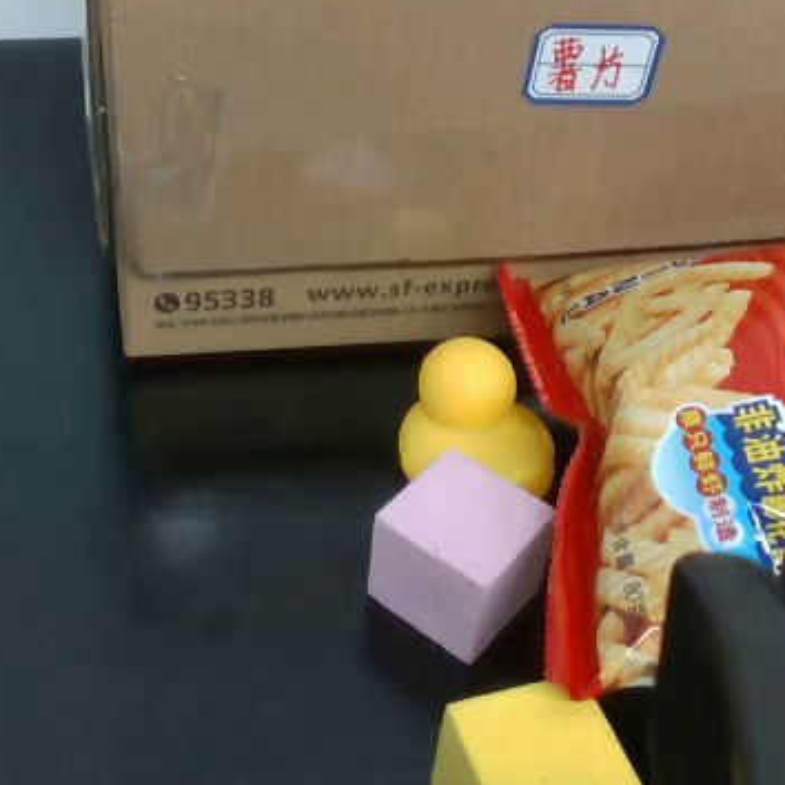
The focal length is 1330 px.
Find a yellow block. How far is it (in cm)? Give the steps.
Pixel: (535, 759)
Edge pixels: (435, 753), (626, 753)
Size in the image = 626 - 435 = 191 px
Actual size ≈ 4.5 cm
Distance = focal length × actual size / size in the image = 1330 × 4.5 / 191 = 31.3 cm
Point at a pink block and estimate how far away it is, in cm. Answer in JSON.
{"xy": [464, 548], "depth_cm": 36.4}
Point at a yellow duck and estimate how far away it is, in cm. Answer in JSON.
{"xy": [473, 409], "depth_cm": 40.9}
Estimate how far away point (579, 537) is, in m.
0.351
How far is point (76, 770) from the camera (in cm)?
35.0
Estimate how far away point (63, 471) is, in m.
0.431
